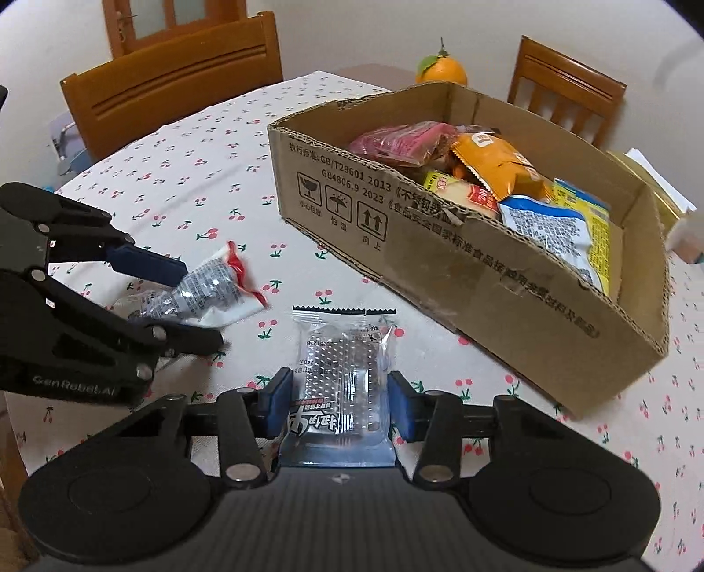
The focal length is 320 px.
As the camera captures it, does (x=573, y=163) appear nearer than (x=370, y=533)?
No

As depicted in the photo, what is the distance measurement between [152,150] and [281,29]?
1698 mm

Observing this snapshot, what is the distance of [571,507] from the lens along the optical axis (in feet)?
0.126

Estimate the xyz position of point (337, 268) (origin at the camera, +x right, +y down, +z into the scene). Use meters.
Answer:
(-0.002, -0.022, 0.214)

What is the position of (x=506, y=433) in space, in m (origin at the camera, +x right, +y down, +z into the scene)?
(0.041, 0.033, 0.069)

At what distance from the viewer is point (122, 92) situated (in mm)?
344

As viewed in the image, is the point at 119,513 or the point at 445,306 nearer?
the point at 119,513

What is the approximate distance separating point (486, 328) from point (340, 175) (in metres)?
0.112

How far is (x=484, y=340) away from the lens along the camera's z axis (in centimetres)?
16.9

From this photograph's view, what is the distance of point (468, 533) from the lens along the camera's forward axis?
0.130 feet

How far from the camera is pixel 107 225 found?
0.506 feet

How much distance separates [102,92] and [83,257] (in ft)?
1.298

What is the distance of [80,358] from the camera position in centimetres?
8.8

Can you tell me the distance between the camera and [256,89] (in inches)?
19.72

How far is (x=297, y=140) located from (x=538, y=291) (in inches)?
5.84

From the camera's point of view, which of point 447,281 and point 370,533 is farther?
point 447,281

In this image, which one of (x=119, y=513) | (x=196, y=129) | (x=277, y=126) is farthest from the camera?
(x=196, y=129)

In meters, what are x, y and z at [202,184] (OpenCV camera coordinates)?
(-0.128, -0.109, 0.272)

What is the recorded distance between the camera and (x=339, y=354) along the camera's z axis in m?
0.149

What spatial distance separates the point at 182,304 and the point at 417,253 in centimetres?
13.4

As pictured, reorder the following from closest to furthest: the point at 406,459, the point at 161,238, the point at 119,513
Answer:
the point at 119,513, the point at 406,459, the point at 161,238

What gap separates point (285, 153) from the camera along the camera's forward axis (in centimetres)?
18.5

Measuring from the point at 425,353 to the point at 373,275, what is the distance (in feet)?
0.194
